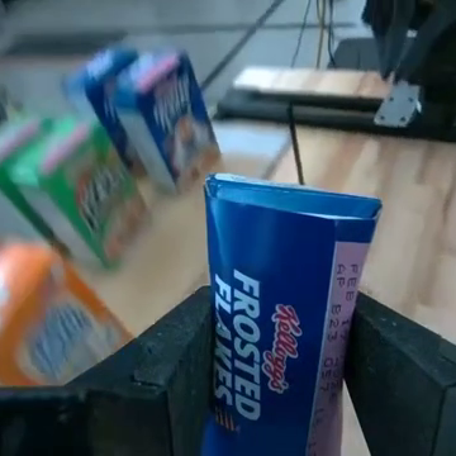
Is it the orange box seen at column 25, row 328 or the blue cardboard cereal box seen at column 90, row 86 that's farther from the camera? blue cardboard cereal box
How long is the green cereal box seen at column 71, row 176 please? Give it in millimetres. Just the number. 116
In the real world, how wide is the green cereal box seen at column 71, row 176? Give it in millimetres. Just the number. 78
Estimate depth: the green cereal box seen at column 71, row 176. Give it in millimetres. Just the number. 318
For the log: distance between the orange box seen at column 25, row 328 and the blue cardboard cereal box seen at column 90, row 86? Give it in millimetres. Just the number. 247
